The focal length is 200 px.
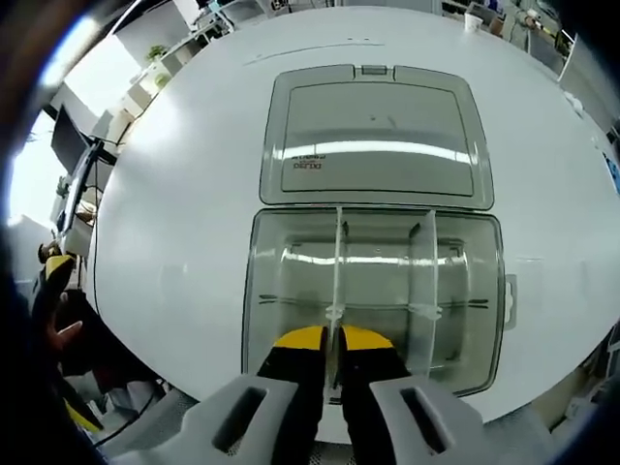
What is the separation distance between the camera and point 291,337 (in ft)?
0.30

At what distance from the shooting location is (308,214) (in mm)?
122

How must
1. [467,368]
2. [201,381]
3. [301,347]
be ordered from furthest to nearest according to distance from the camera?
[201,381] > [467,368] > [301,347]

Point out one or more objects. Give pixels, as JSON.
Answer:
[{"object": "clear plastic box", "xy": [272, 291]}, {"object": "thin clear divider", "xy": [338, 257]}]

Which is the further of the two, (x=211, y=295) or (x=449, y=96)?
(x=211, y=295)

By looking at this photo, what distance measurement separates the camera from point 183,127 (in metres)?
0.26

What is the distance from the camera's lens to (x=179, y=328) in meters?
0.16

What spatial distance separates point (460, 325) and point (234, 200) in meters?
0.23

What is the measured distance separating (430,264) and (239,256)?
0.493 feet

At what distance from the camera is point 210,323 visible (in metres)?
0.16

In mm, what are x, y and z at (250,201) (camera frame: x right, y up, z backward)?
(-72, 34, -184)

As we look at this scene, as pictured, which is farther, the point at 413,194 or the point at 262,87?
the point at 262,87

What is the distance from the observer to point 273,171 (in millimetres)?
133

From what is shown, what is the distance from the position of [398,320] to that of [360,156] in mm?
118

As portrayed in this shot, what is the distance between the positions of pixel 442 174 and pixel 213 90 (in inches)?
16.85

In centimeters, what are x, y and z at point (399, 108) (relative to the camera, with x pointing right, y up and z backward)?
(5.3, 9.1, -11.8)

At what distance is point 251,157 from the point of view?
20.0cm

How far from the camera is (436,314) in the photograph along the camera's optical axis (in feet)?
0.29
